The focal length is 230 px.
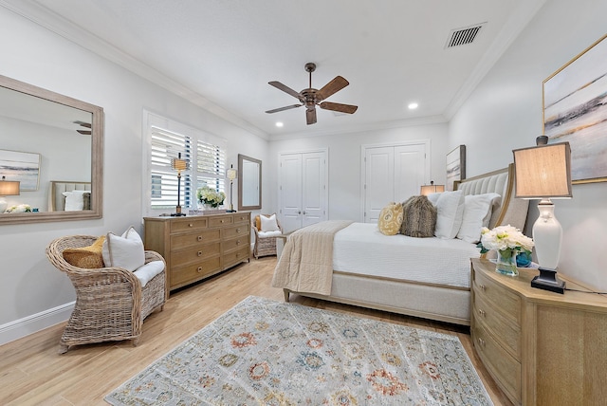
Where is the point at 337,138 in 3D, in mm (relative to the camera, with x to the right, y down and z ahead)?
(757, -1439, 5172)

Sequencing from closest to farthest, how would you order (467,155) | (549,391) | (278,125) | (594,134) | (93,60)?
(549,391)
(594,134)
(93,60)
(467,155)
(278,125)

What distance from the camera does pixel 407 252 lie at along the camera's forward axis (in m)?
2.08

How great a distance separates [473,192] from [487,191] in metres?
0.36

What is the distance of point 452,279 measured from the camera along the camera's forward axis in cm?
194

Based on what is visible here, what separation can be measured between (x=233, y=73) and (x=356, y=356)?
129 inches

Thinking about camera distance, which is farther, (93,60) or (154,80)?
(154,80)

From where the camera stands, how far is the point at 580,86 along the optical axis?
4.52 ft

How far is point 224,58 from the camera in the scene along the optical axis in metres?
2.62

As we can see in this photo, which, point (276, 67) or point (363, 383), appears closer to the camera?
point (363, 383)

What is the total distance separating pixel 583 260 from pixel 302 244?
2.01m

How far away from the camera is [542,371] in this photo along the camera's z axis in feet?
3.53

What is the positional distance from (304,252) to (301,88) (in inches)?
92.0

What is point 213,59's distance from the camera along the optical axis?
2635mm

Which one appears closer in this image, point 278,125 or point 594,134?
point 594,134

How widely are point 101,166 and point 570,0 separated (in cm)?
404

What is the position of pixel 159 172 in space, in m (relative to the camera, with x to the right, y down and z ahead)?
(-1.95, -0.42, 3.13)

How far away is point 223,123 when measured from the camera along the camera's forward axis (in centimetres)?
421

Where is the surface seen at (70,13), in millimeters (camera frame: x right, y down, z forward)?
(-2038, -1656, 2014)

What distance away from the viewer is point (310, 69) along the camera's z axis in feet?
9.02

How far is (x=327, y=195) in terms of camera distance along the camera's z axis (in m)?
5.24

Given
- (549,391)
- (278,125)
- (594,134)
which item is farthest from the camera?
(278,125)

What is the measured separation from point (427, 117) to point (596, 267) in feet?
12.6
